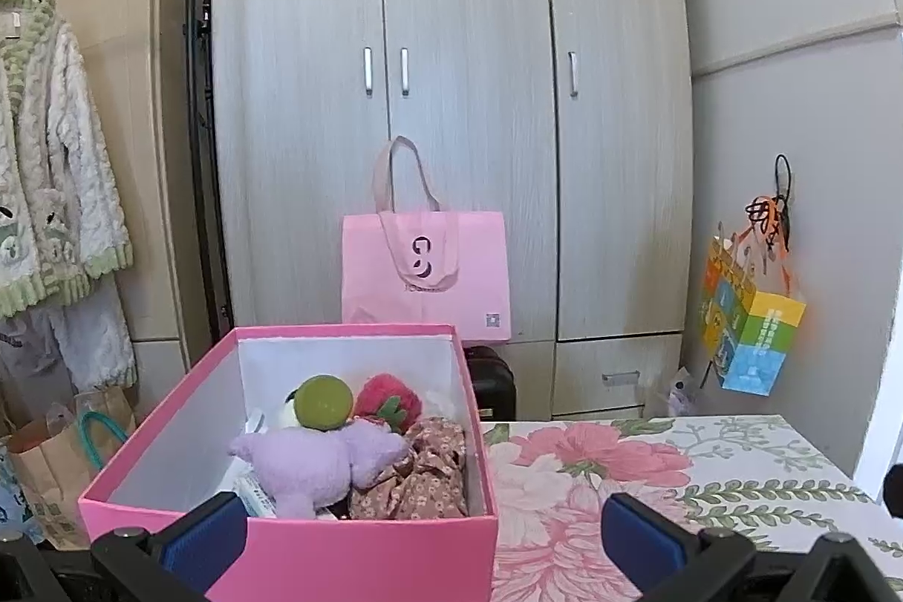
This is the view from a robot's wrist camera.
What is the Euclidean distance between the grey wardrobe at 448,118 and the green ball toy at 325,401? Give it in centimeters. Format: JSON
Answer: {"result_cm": 83.5}
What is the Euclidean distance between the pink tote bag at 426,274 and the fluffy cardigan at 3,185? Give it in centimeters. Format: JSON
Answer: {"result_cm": 80.2}
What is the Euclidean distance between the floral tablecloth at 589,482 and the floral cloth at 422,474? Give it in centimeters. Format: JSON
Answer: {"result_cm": 16.0}
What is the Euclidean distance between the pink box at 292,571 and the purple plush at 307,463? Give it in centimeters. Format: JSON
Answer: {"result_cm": 11.3}
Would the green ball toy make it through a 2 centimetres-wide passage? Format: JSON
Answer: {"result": false}
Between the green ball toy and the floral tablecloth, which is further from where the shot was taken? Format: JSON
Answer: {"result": "floral tablecloth"}
